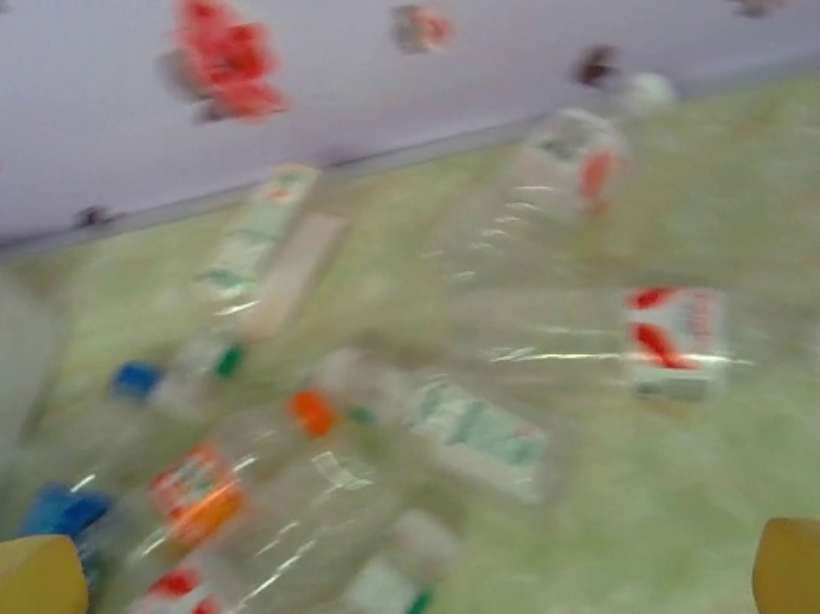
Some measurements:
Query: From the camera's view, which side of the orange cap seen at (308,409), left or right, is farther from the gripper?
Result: left
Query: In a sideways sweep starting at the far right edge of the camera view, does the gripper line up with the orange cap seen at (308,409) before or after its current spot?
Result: after
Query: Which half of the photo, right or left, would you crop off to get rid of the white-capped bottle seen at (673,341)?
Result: right
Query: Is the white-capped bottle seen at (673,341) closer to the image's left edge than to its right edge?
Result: no
